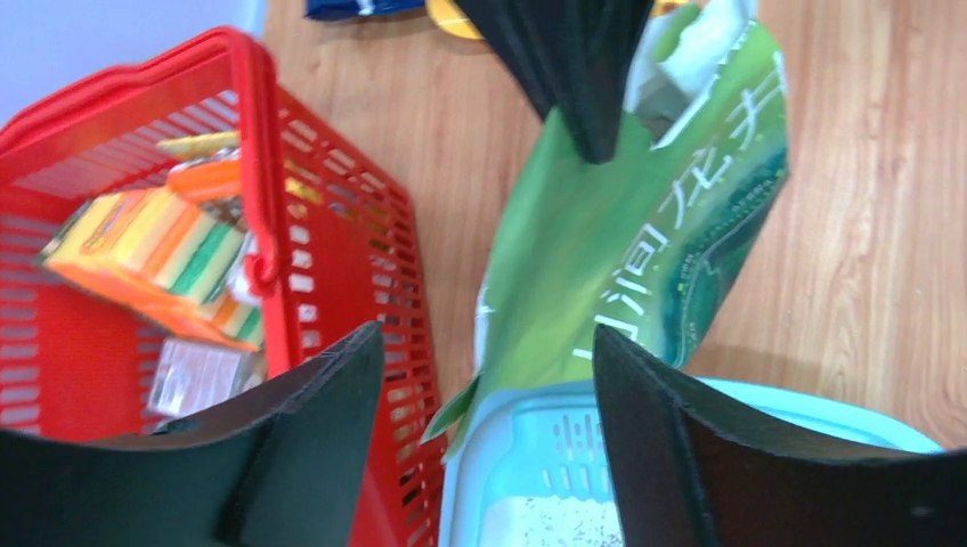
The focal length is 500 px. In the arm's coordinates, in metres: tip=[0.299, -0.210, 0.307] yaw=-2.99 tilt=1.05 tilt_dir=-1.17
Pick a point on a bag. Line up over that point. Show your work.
Bag: at (616, 251)
Spot straight below the gripper: (488, 335)
Offset right in the image ~ 0.028 m
Offset up in the image ~ 0.036 m
Image right, in the arm's axes = (cos(yaw), sin(yaw)) = (cos(-2.99), sin(-2.99)) = (-0.989, -0.151)
Image up, in the arm's axes = (-sin(yaw), cos(yaw)) = (0.151, -0.989)
Move = offset right * image right + offset up * image up = 0.028 * (-0.989, -0.151) + 0.036 * (0.151, -0.989) = (-0.022, -0.040) m
New position = tip + move = (0.299, -0.210) + (-0.022, -0.040) = (0.277, -0.250) m
Length of the move = sqrt((-0.022)**2 + (-0.040)**2) = 0.046 m
Lined up already (within 0.02 m)? 0.046 >= 0.02, so no
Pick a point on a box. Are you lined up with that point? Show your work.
Box: at (536, 439)
Spot straight below the gripper: (488, 335)
Offset right in the image ~ -0.043 m (as if seen from straight overhead; perspective puts the point's pixel right of the landing spot)
Offset up in the image ~ -0.070 m
Image right, in the arm's axes = (cos(yaw), sin(yaw)) = (cos(-2.99), sin(-2.99)) = (-0.989, -0.151)
Image up, in the arm's axes = (-sin(yaw), cos(yaw)) = (0.151, -0.989)
Move = offset right * image right + offset up * image up = -0.043 * (-0.989, -0.151) + (-0.070) * (0.151, -0.989) = (0.032, 0.076) m
New position = tip + move = (0.299, -0.210) + (0.032, 0.076) = (0.331, -0.134) m
Length of the move = sqrt(0.032**2 + 0.076**2) = 0.082 m
Lined up (within 0.02 m)? 0.082 >= 0.02, so no
